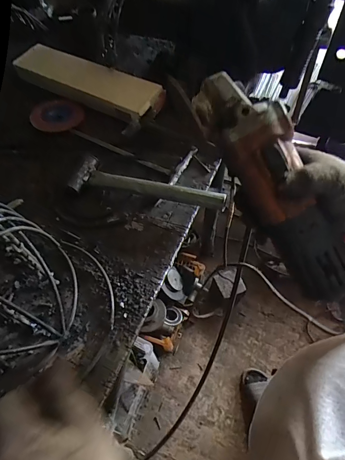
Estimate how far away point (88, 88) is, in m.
0.59
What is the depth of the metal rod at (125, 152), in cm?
54.5
